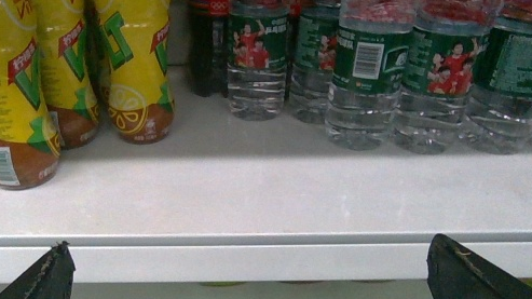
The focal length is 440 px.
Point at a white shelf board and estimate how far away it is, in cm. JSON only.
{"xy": [231, 199], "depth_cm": 35.9}
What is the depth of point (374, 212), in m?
0.344
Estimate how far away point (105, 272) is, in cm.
31.9
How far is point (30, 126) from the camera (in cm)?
34.4
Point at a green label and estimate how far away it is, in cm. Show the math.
Location: (369, 60)
Endpoints: (337, 57), (403, 65)
Span in pixels = √((403 - 337)² + (65 - 57)²) = 66 px
Actual span ≈ 5.8 cm
Distance from the camera = focal length × actual span / span in pixels = 440 × 5.8 / 66 = 38.7 cm
